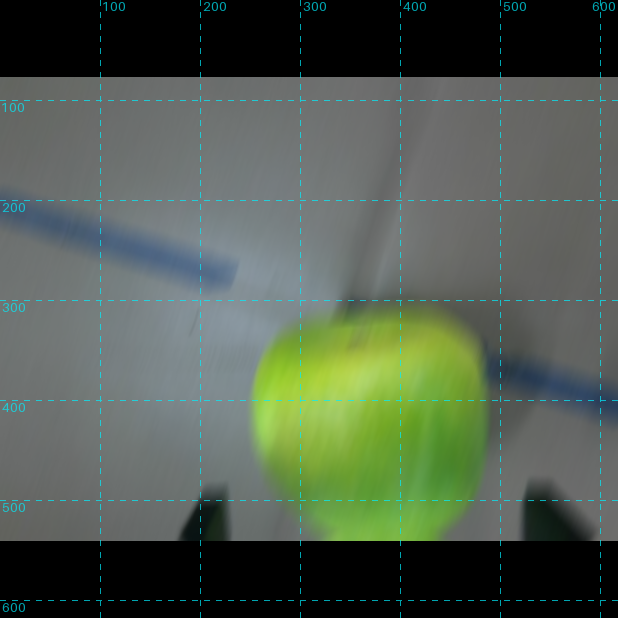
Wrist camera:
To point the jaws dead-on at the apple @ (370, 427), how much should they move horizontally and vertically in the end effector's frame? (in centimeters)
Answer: Left by 0.2 centimetres, up by 3.1 centimetres.
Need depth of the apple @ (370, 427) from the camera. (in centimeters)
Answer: 13.8 centimetres.
